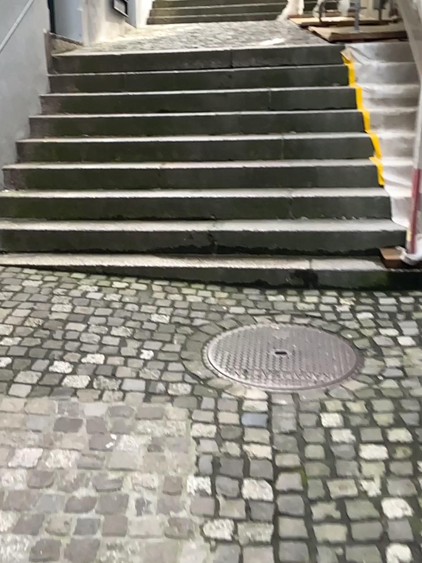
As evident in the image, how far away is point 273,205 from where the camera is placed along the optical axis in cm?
476

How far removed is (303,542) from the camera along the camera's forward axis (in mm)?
2185

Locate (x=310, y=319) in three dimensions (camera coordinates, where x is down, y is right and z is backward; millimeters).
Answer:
(196, 511, -3758)

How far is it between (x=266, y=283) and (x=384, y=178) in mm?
1290

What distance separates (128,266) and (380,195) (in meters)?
1.74

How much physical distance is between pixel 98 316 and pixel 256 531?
5.60ft

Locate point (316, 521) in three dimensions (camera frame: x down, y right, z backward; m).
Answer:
(0.73, 0.32, -2.27)

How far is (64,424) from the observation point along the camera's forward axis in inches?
108

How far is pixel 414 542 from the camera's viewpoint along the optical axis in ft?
7.10

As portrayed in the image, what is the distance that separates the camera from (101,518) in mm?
2270

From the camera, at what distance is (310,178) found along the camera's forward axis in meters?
4.95

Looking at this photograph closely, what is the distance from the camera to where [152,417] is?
9.21 feet

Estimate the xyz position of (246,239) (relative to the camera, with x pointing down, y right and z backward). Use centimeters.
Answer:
(-27, 22, -449)

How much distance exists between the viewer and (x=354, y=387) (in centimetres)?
305

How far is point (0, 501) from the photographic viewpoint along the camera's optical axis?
2.33 metres
